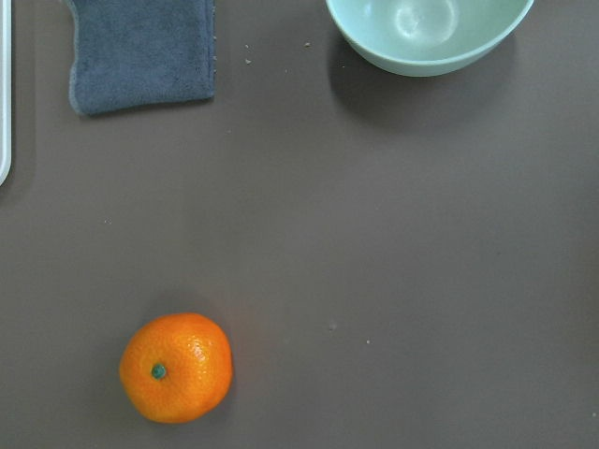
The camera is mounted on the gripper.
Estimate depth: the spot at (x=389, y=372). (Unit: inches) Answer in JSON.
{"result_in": 11.9}
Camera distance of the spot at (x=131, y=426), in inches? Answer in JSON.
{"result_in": 13.0}
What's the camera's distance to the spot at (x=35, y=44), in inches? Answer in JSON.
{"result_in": 15.6}
